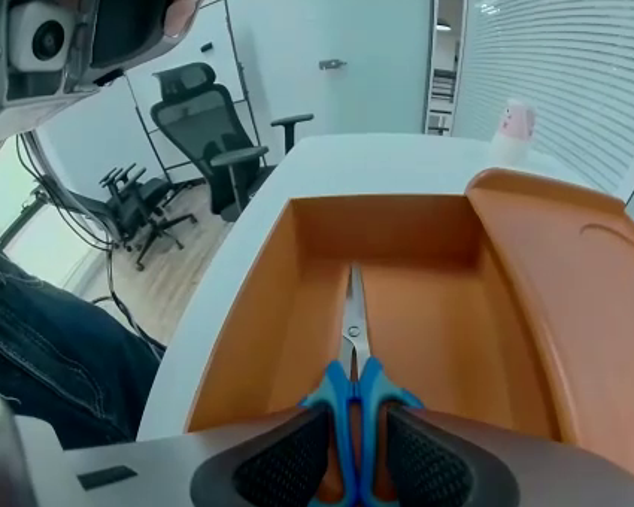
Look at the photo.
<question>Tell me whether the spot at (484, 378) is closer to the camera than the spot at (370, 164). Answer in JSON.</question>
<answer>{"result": true}</answer>
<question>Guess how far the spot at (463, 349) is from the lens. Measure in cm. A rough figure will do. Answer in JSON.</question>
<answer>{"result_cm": 11}</answer>
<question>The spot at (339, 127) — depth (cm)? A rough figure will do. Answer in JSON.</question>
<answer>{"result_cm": 200}</answer>
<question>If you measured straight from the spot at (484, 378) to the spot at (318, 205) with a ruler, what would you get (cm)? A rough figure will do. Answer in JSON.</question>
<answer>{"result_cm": 15}</answer>
